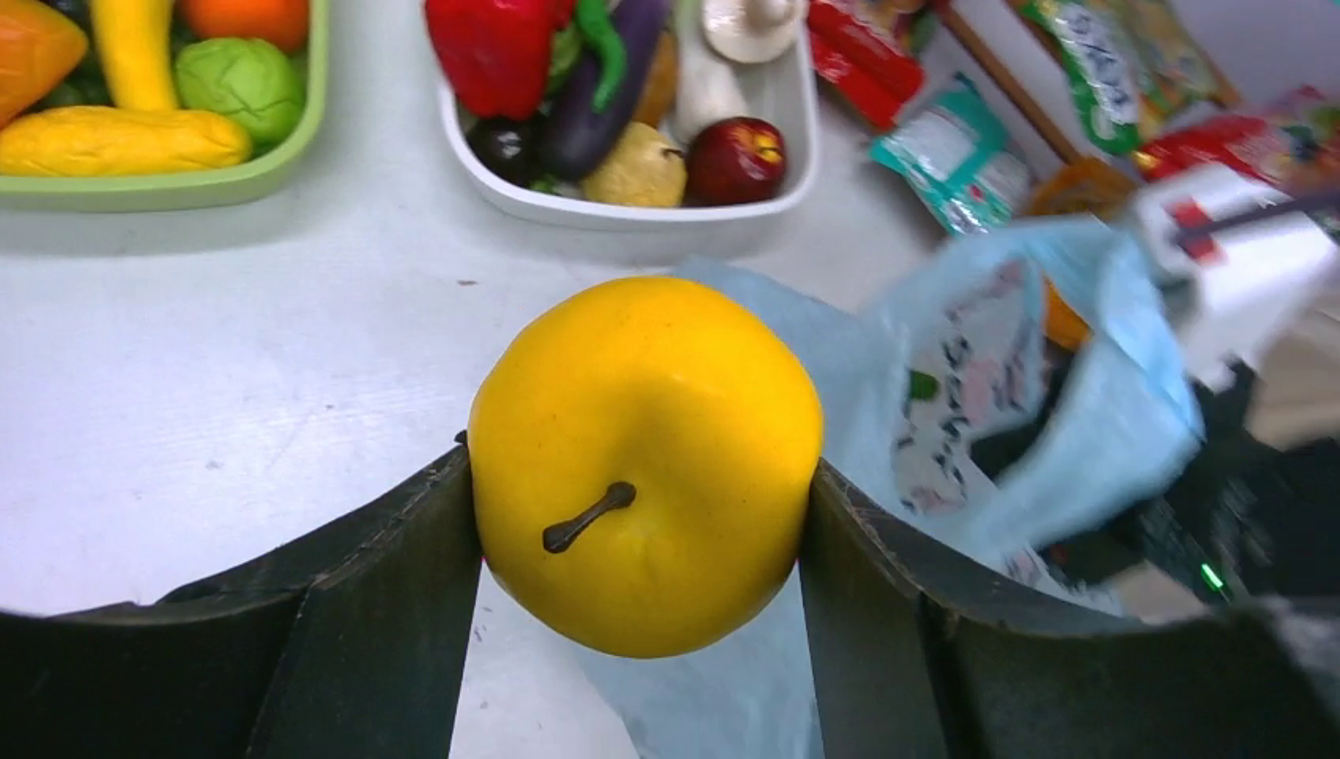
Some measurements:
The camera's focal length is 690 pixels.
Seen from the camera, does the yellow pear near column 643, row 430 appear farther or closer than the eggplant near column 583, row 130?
Closer

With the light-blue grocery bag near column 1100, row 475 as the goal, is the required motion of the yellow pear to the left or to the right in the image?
Right

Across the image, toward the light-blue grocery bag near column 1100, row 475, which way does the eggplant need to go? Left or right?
Right

